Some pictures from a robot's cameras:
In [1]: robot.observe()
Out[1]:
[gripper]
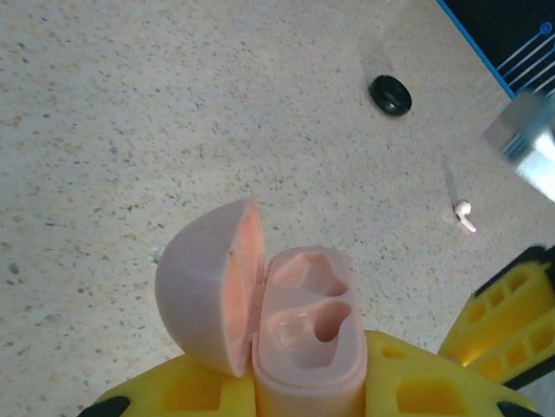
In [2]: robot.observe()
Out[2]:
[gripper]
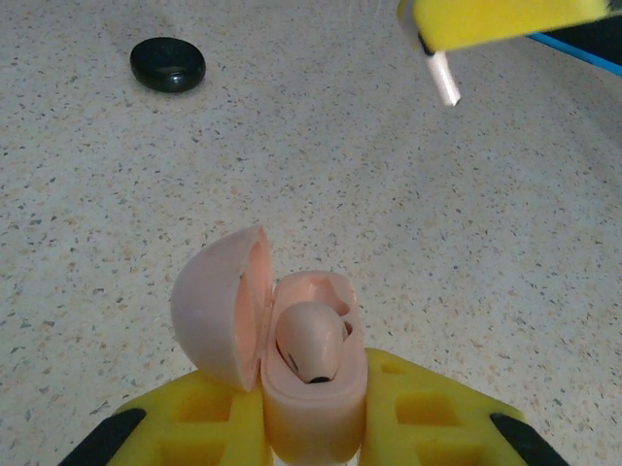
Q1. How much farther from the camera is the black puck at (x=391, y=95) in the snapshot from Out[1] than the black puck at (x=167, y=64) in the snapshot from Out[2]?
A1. 16.7 cm

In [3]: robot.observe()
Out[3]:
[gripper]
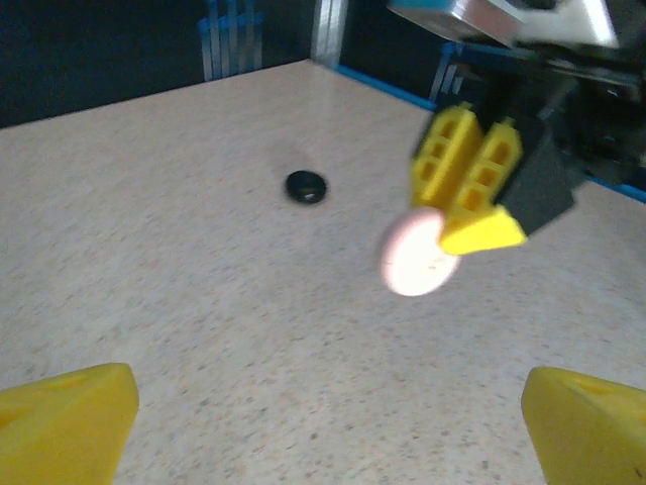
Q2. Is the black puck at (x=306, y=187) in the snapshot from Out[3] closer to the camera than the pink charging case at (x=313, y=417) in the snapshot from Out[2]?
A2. No

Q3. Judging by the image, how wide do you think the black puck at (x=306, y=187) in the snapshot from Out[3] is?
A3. 4.6 cm

